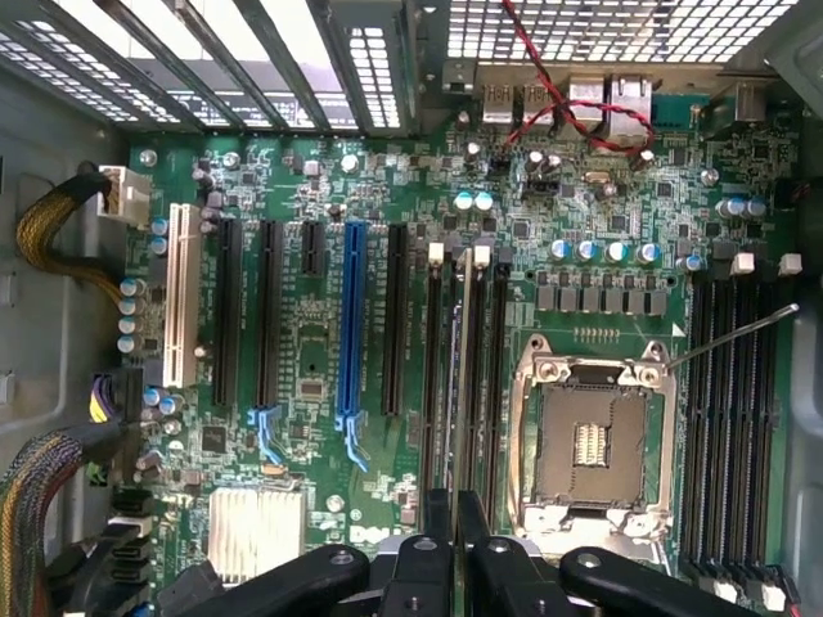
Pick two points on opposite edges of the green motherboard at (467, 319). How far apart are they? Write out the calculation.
Real span ≈ 17.8 cm
Edge pixels: (452, 123), (481, 492)
Span in the image = √((481 - 452)² + (492 - 123)²) = 370 px
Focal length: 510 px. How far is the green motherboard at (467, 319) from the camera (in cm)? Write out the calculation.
Distance from the camera = focal length · real span / span in the image = 510 · 17.8 / 370 = 24.5 cm
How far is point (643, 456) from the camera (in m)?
0.239
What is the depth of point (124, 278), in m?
0.250
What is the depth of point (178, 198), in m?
0.249
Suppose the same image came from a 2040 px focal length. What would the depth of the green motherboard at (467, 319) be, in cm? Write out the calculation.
Distance from the camera = focal length · real span / span in the image = 2040 · 17.8 / 370 = 98.1 cm
